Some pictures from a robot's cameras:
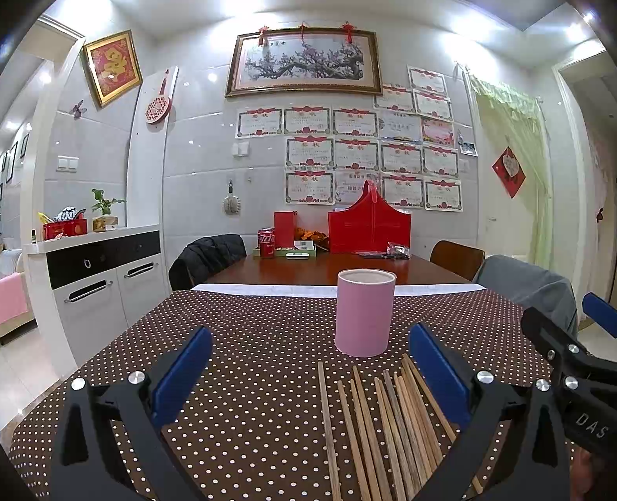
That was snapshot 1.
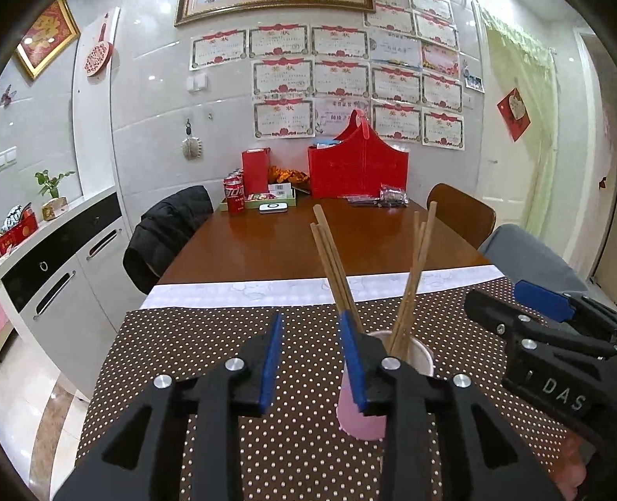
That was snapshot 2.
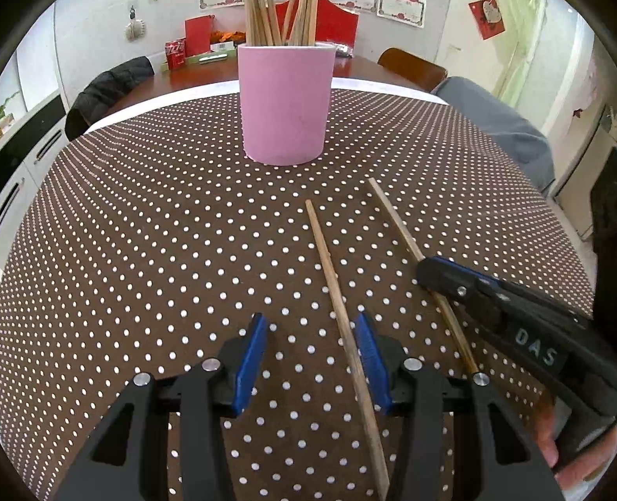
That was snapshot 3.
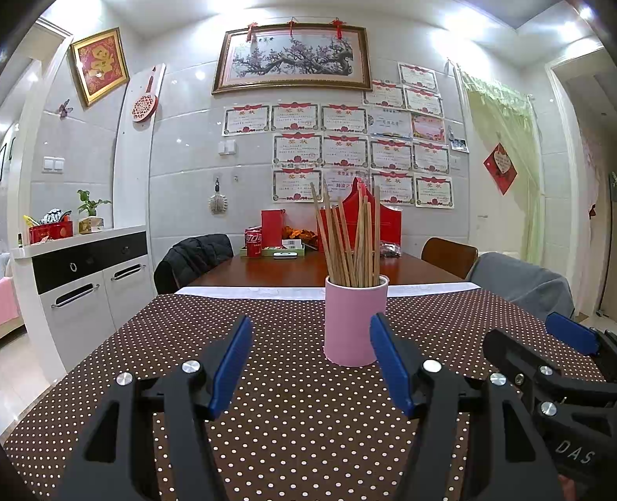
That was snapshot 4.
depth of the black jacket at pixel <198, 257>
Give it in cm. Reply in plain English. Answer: Around 84.4 cm.
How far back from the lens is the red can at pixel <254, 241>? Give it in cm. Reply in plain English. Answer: Maybe 98.0 cm.
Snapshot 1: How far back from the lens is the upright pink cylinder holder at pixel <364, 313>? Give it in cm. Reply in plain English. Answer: 29.2 cm.
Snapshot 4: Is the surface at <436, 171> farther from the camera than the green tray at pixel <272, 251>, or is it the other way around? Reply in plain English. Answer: The surface at <436, 171> is further away.
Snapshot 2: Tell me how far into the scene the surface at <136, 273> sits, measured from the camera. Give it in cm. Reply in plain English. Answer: About 55.5 cm from the camera.
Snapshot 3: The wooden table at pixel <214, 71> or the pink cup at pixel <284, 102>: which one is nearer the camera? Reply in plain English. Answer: That's the pink cup.
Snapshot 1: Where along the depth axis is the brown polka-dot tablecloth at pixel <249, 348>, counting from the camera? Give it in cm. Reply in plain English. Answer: It's 31.8 cm away.
